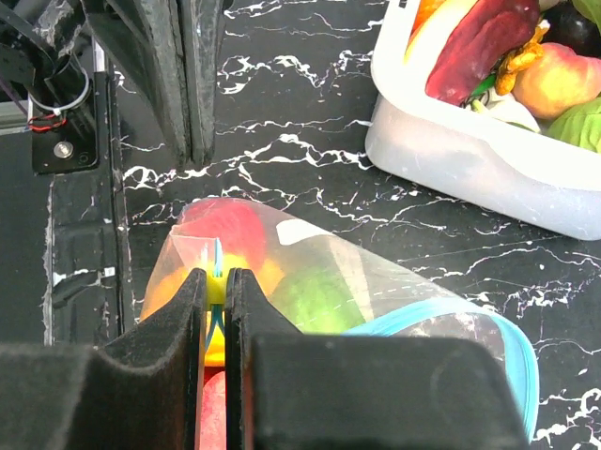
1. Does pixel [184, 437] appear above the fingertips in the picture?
no
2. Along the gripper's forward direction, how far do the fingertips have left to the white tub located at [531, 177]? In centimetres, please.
14.8 centimetres
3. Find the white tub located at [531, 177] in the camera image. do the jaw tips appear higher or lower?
lower
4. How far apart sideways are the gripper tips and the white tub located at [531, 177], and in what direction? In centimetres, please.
right by 23.9 centimetres
